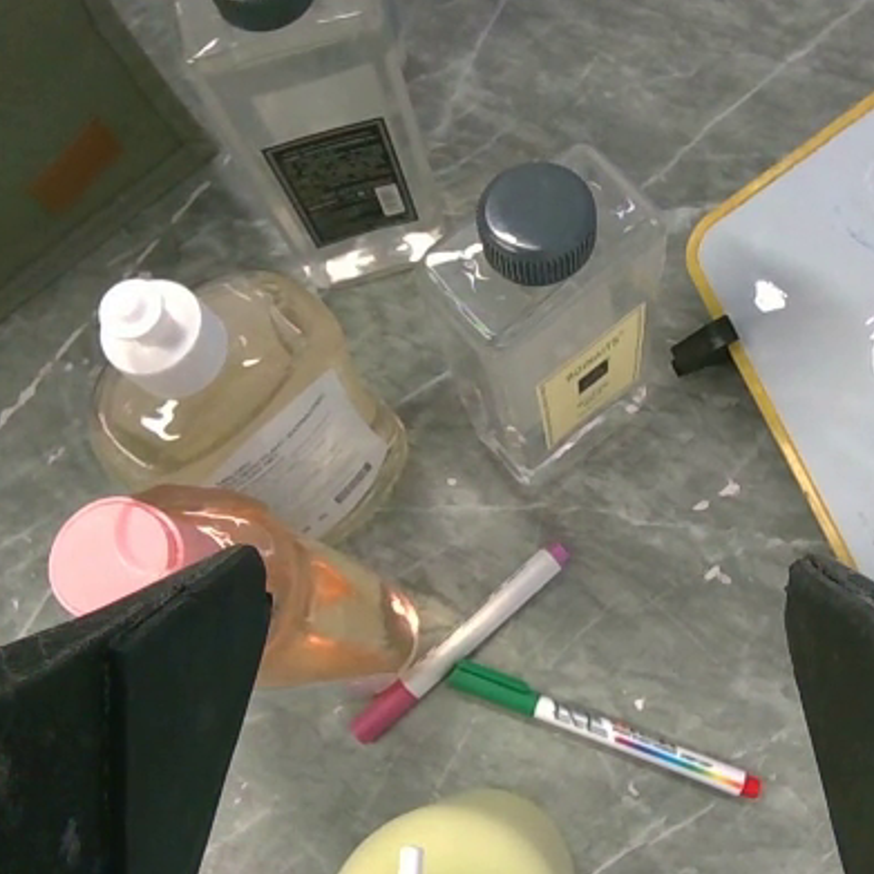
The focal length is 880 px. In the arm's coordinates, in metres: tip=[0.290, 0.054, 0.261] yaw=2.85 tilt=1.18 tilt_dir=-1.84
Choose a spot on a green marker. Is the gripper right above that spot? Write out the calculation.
Green marker: pixel (600, 732)
Going straight down, the gripper lands at: (581, 668)
Offset right in the image: about 0.009 m
Offset up in the image: about -0.027 m
Image right, in the arm's axes = (cos(yaw), sin(yaw)) = (cos(2.85), sin(2.85)) = (-0.958, 0.287)
Image up, in the arm's axes = (-sin(yaw), cos(yaw)) = (-0.287, -0.958)
Move = offset right * image right + offset up * image up = 0.009 * (-0.958, 0.287) + (-0.027) * (-0.287, -0.958) = (-0.001, 0.028) m
Target = tip + move = (0.290, 0.054) + (-0.001, 0.028) = (0.289, 0.082) m
Length of the move = sqrt((-0.001)^2 + 0.028^2) = 0.028 m
Lined up (within 0.02 m)? 0.028 >= 0.02, so no
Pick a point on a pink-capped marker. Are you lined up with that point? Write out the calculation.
Pink-capped marker: pixel (468, 644)
Going straight down, the gripper lands at: (581, 668)
Offset right in the image: about -0.050 m
Offset up in the image: about 0.010 m
Image right, in the arm's axes = (cos(yaw), sin(yaw)) = (cos(2.85), sin(2.85)) = (-0.958, 0.287)
Image up, in the arm's axes = (-sin(yaw), cos(yaw)) = (-0.287, -0.958)
Move = offset right * image right + offset up * image up = -0.050 * (-0.958, 0.287) + 0.010 * (-0.287, -0.958) = (0.045, -0.024) m
Target = tip + move = (0.290, 0.054) + (0.045, -0.024) = (0.335, 0.030) m
Length of the move = sqrt(0.045^2 + (-0.024)^2) = 0.051 m
Lined up (within 0.02 m)? 0.051 >= 0.02, so no
